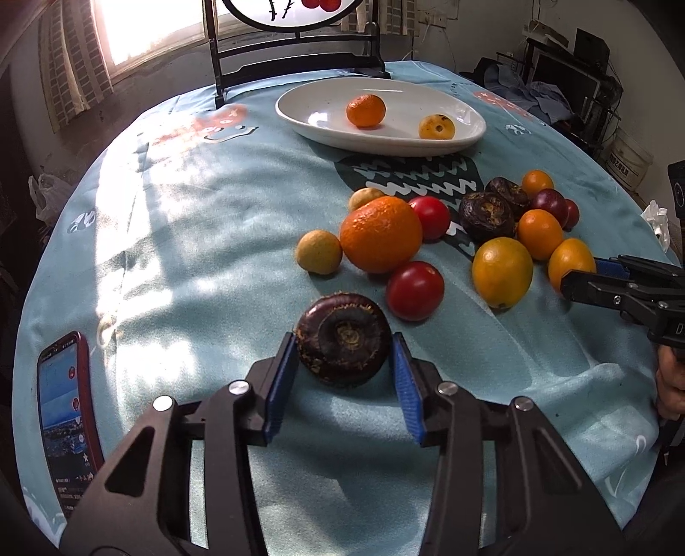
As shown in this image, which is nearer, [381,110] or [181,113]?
[381,110]

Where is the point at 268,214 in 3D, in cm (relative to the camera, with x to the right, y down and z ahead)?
(-5.5, -4.2, 18.8)

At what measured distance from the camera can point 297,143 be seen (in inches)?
10.09

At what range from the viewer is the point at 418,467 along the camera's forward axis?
0.090 m

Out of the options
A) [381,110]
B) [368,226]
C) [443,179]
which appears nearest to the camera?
[368,226]

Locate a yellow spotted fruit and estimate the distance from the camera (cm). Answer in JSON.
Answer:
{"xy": [437, 126], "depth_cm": 22.4}

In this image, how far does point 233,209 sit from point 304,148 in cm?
10.6

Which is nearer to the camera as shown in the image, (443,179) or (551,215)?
(551,215)

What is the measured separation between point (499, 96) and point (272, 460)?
0.730 meters

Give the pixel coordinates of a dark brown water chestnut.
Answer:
[343,338]

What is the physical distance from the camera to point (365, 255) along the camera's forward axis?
0.436 ft

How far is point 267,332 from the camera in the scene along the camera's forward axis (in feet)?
0.439

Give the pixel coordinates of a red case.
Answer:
(64, 419)

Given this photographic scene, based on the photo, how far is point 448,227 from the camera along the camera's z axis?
16.7 centimetres

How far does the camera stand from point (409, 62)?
604mm

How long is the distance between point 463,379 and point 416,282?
0.186 feet

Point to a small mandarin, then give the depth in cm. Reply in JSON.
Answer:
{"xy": [366, 110], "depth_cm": 24.8}

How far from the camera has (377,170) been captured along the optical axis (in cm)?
22.2

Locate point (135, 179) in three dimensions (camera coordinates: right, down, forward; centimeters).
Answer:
(-24.4, -10.8, 22.6)

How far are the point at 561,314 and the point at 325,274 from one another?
0.165m

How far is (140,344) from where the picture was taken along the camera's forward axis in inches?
4.85

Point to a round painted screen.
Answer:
(294, 13)

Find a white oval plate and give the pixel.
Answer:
(300, 116)
